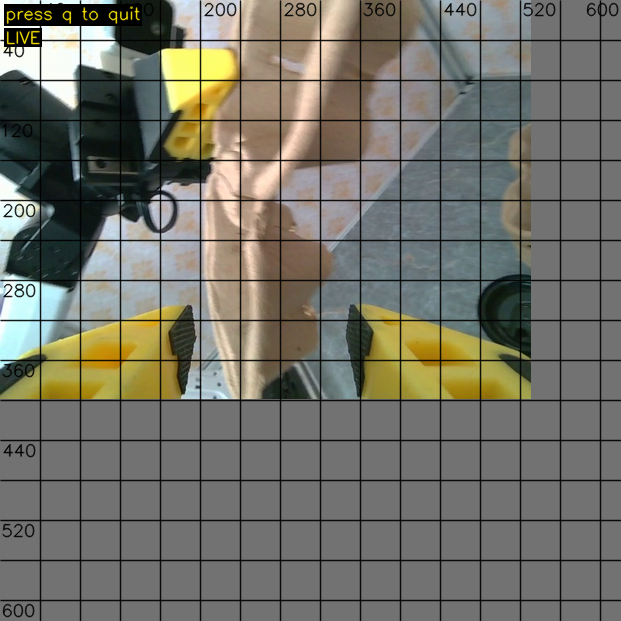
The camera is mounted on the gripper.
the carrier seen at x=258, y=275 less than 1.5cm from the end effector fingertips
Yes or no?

No.

